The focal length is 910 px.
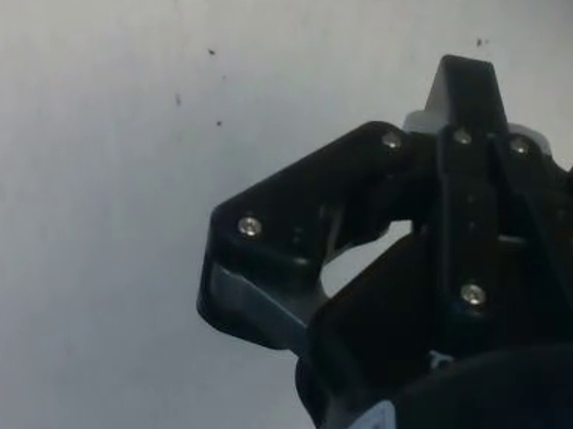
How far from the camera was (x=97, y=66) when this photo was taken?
38.0cm

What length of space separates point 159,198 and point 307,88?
0.080 m

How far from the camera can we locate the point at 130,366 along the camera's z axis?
0.424 m

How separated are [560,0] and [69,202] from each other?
22.2cm

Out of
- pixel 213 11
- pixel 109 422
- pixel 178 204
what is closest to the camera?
pixel 213 11

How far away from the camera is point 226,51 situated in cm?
37.7

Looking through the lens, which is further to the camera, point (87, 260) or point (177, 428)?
point (177, 428)

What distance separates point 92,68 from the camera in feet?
1.246

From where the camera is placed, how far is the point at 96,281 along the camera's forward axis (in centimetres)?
41.0

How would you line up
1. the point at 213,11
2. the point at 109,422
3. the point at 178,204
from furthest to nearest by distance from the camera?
the point at 109,422
the point at 178,204
the point at 213,11

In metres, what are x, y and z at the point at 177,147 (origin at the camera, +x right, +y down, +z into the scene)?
(-0.046, -0.029, 0.390)

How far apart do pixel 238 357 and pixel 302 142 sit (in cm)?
10.7

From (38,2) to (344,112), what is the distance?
130 mm

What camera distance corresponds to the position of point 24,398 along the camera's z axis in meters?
0.429

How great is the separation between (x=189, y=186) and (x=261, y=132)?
0.129 ft

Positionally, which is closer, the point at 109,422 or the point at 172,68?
the point at 172,68

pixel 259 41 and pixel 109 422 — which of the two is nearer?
pixel 259 41

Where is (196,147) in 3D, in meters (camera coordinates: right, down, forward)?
(-0.038, -0.029, 0.390)

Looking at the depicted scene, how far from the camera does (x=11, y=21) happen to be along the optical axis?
374 mm

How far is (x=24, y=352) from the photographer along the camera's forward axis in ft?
1.384

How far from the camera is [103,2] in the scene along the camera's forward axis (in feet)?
1.217

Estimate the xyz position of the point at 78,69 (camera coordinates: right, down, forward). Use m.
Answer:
(-0.084, -0.059, 0.380)

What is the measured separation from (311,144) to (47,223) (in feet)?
0.392
